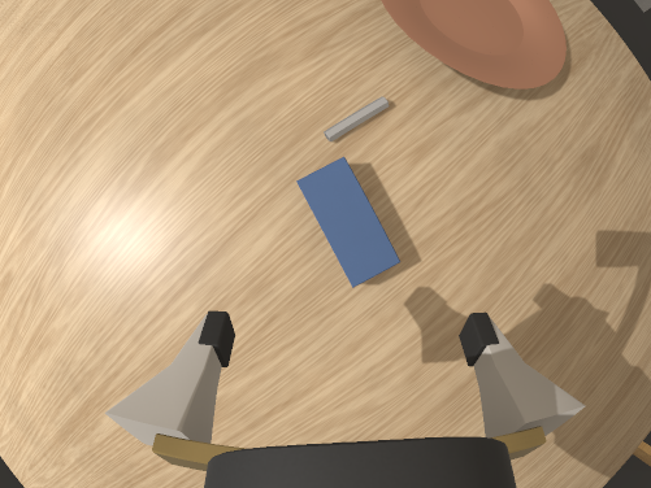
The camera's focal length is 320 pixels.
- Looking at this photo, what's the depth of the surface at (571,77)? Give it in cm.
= 20.1
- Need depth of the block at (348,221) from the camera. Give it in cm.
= 18.4
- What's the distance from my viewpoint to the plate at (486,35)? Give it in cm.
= 19.7
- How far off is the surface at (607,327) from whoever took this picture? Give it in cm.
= 20.2
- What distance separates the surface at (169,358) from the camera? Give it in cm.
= 20.5
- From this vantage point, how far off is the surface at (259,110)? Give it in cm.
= 20.3
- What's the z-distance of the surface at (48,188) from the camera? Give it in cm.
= 20.5
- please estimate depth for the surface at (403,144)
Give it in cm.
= 20.3
